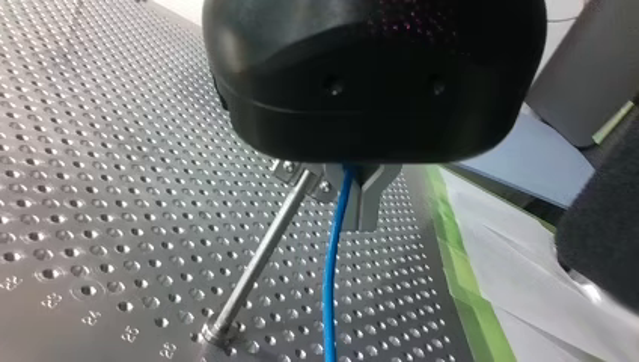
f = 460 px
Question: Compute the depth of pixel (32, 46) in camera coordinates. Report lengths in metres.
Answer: 0.429

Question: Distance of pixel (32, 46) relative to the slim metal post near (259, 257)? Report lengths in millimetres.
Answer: 356

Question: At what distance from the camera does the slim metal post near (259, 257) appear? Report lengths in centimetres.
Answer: 23.0

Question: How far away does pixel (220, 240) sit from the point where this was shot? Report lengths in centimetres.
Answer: 32.7

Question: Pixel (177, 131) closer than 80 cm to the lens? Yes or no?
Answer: Yes.

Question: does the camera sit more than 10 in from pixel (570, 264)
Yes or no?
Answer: Yes.

